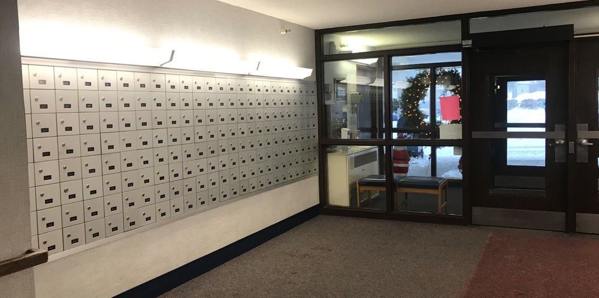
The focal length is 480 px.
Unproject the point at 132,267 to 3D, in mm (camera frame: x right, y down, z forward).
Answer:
(-1224, 867, 3479)

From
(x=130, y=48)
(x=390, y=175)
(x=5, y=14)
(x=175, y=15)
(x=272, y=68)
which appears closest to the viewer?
(x=5, y=14)

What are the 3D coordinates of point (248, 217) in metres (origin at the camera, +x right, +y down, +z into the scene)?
(-0.52, 0.69, 4.82)

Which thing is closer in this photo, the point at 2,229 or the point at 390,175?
the point at 2,229

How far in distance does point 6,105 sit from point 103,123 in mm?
1309

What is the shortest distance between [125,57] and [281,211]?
8.90 feet

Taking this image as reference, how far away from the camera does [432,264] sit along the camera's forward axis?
4.26 metres

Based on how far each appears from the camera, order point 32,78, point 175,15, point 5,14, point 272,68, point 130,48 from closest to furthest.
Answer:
point 5,14 → point 32,78 → point 130,48 → point 175,15 → point 272,68

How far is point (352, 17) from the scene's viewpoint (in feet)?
17.7

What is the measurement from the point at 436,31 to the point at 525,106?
1.29 metres

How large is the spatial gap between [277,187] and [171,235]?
1666 mm

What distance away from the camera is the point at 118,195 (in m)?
3.31

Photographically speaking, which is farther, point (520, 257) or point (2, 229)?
point (520, 257)

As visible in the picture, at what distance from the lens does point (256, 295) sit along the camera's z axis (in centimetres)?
367

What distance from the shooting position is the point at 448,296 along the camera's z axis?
140 inches

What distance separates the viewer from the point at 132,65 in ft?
11.2

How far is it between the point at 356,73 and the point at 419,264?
8.73 feet

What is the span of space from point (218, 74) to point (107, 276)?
193 centimetres

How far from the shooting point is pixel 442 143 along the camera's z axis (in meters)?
5.54

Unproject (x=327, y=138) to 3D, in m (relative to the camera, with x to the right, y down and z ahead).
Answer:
(0.36, -0.14, 6.21)

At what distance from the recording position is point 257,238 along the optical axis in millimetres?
4969

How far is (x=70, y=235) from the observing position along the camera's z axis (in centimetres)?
298

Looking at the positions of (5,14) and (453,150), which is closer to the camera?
(5,14)
